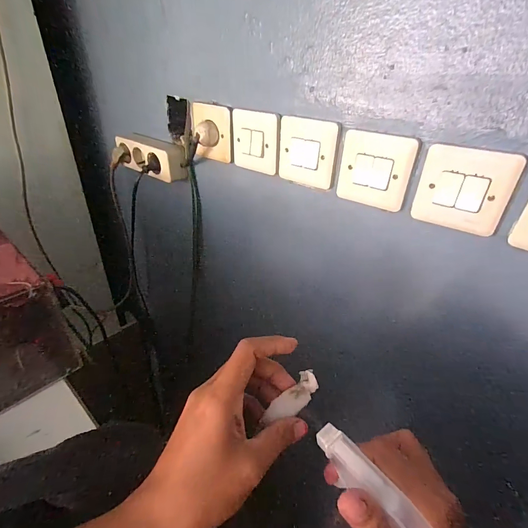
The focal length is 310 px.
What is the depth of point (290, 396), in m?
0.235
